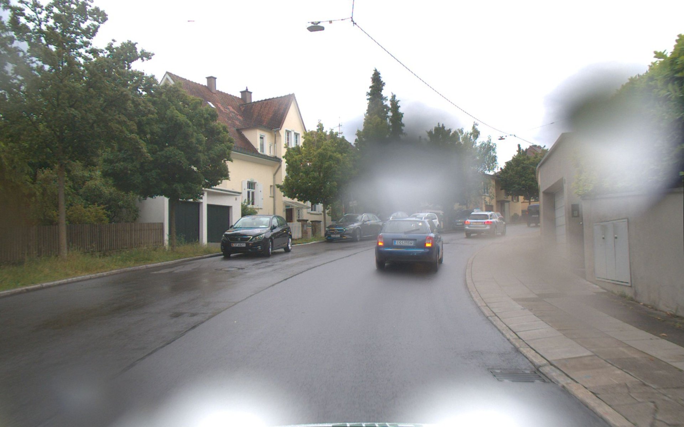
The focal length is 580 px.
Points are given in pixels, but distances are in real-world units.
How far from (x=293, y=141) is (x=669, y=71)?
3542cm

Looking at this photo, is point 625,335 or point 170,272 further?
point 170,272

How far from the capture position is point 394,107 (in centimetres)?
5235

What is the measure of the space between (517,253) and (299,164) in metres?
16.0

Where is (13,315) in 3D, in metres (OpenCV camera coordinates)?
(-5.48, 1.64, 9.43)

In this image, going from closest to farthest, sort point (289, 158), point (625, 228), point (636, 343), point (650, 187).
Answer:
point (636, 343)
point (650, 187)
point (625, 228)
point (289, 158)

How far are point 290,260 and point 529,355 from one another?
1322 centimetres

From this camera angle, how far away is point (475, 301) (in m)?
10.5

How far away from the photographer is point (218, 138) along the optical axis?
69.4ft

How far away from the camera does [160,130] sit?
19.0 metres

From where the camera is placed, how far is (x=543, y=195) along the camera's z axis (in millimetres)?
18972

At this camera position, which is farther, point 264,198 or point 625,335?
point 264,198

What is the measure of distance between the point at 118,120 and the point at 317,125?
20644 millimetres

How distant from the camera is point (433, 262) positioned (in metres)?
15.1

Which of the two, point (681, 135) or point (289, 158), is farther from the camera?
point (289, 158)

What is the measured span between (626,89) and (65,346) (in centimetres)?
882

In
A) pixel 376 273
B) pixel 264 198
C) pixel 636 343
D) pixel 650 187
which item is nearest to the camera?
pixel 636 343

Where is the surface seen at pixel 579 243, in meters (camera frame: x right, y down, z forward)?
(5.62, 0.77, 13.95)

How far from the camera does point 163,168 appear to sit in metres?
19.2

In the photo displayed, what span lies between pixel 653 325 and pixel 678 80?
3000 millimetres

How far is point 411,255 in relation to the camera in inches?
582

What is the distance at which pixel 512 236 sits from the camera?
3246cm

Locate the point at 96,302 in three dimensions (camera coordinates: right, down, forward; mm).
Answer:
(-4586, 1603, 10494)
